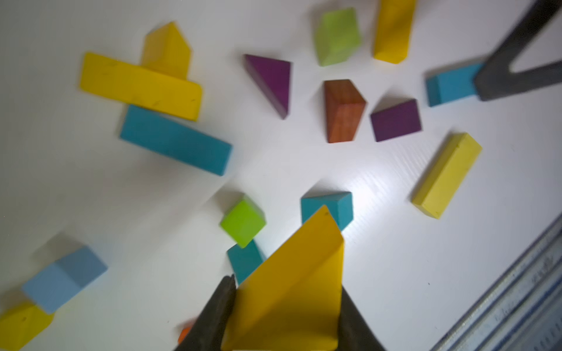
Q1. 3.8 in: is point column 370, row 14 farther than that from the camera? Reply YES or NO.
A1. YES.

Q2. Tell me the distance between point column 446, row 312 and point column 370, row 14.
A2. Roughly 33.2 cm.

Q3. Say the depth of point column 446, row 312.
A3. Roughly 24.1 cm.

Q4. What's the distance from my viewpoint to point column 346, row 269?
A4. Roughly 21.8 cm.

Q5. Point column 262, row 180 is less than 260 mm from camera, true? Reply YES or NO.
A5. YES.

